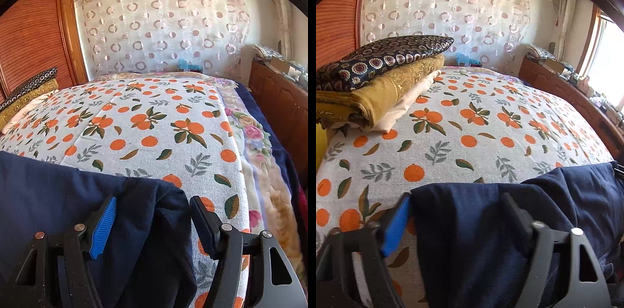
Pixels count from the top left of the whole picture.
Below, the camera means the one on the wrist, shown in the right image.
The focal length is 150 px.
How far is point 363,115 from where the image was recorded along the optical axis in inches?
4.13

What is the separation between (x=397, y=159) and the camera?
135 millimetres

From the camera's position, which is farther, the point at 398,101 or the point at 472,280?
the point at 398,101

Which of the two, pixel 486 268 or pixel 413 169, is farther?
pixel 413 169

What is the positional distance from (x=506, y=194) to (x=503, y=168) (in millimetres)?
55

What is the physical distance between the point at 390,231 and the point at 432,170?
0.08m

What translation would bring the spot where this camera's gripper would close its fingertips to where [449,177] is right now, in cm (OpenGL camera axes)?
(-0.7, 1.7, -0.9)

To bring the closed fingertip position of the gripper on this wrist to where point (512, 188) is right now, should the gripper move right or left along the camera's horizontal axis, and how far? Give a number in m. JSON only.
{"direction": "right", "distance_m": 0.050}

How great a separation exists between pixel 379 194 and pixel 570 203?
0.18m

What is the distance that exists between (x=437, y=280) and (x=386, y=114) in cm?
17.3

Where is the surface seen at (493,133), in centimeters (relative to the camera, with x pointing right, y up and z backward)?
(3.3, 2.9, -19.9)

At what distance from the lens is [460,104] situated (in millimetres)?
228

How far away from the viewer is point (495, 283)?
7.0cm

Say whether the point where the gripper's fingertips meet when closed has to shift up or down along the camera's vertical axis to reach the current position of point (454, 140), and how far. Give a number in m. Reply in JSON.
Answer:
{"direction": "up", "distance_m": 0.056}

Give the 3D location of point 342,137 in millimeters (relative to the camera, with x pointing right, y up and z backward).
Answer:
(-162, 24, -134)

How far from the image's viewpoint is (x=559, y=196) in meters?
0.12

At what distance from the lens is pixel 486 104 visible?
0.819ft

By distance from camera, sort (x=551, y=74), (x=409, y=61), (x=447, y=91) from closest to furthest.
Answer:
(x=409, y=61)
(x=447, y=91)
(x=551, y=74)

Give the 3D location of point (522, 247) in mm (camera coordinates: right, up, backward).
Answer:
(29, -49, -64)

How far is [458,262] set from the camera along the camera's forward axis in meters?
0.08

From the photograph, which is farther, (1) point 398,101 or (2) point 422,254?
(1) point 398,101

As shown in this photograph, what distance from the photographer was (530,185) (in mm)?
122

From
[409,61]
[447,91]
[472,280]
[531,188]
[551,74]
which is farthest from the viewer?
[551,74]

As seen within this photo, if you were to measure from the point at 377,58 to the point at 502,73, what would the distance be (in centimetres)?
219.3

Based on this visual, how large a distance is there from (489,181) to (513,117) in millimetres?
144

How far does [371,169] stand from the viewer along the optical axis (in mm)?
120

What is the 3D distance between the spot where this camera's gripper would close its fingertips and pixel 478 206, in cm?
3.0
